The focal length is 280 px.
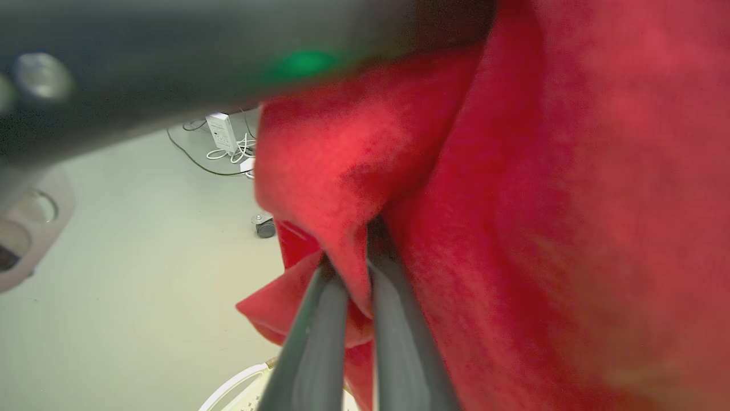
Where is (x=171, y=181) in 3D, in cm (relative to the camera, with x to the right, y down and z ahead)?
(-76.3, -9.7, 110.2)

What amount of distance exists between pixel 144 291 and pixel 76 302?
0.484ft

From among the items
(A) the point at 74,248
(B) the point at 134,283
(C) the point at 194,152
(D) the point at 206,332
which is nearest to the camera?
(D) the point at 206,332

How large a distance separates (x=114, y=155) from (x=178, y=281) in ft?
3.20

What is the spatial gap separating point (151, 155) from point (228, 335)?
111.1 cm

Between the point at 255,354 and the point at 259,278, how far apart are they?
0.675ft

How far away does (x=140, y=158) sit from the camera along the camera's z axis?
1250 millimetres

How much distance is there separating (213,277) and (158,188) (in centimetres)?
57.2

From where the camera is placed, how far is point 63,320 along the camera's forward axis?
1.918 feet

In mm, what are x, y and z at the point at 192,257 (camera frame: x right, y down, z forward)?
(-478, 145, 777)

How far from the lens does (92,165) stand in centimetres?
116.3

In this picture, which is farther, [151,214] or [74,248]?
[151,214]

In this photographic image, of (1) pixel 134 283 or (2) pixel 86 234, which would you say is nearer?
(1) pixel 134 283

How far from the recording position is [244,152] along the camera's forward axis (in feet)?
4.35

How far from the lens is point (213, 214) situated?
0.94 metres

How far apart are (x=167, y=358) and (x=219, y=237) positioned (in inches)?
14.90

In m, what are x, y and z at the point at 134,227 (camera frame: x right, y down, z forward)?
(-0.720, 0.069, 0.861)

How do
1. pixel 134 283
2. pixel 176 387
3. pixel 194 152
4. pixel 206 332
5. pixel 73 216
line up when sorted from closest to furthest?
pixel 176 387 → pixel 206 332 → pixel 134 283 → pixel 73 216 → pixel 194 152

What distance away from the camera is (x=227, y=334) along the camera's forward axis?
0.59 metres

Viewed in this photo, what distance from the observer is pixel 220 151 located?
53.09 inches

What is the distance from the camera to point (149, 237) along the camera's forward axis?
826 mm

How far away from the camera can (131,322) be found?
59.9 centimetres

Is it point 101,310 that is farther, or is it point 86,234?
point 86,234
